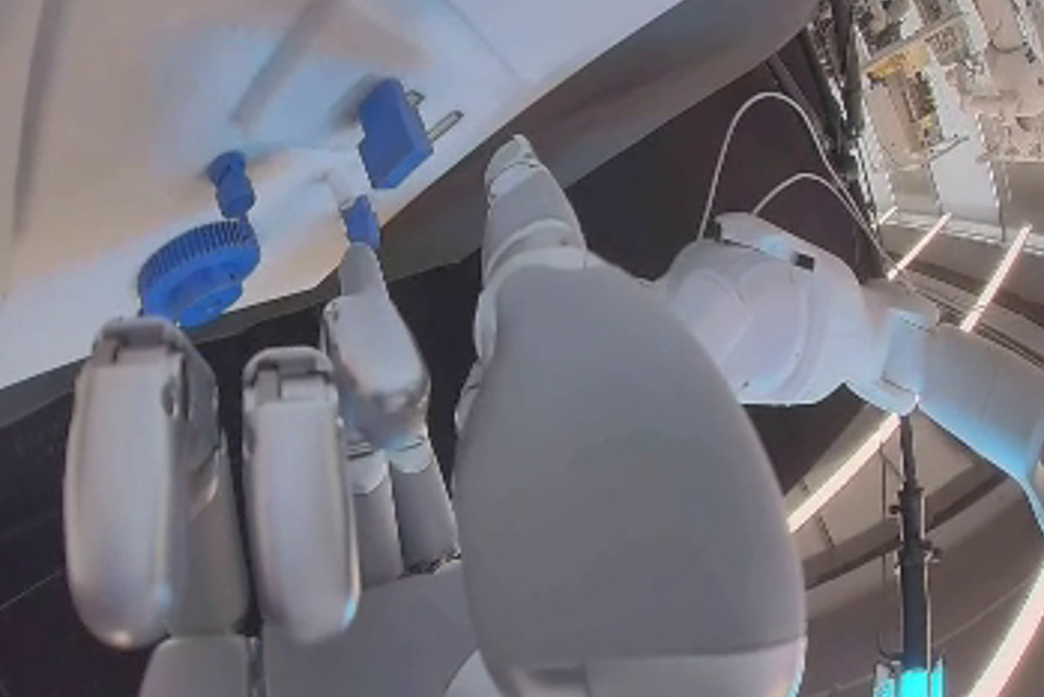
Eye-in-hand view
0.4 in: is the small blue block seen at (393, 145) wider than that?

yes

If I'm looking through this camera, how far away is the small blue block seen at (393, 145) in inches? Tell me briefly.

The small blue block seen at (393, 145) has a depth from the camera of 5.0 in.

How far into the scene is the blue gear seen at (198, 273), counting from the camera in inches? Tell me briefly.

The blue gear seen at (198, 273) is at a depth of 6.0 in.

